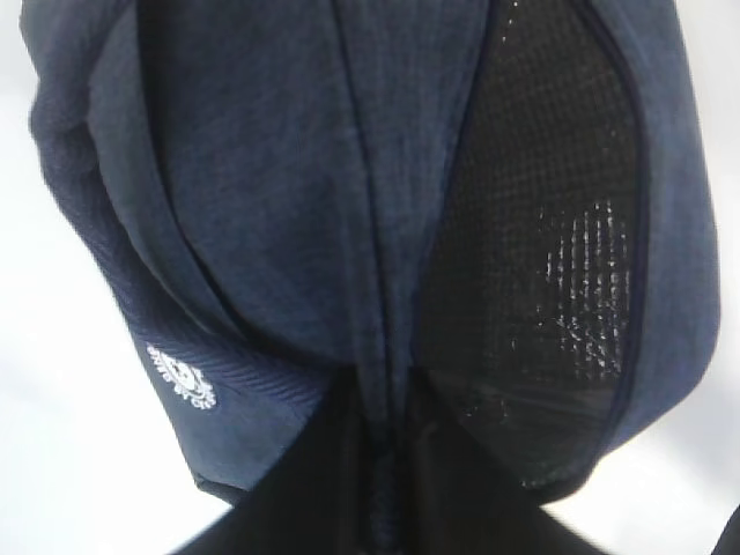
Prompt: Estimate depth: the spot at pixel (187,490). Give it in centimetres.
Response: 35.4 cm

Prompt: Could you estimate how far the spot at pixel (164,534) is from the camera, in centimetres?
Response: 35.7 cm

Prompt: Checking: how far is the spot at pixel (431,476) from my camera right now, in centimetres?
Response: 7.8 cm

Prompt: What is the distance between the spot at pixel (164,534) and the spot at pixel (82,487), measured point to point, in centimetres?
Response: 5.8 cm

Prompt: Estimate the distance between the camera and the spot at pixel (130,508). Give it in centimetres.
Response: 35.5 cm

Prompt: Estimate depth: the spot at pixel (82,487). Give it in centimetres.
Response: 35.4 cm

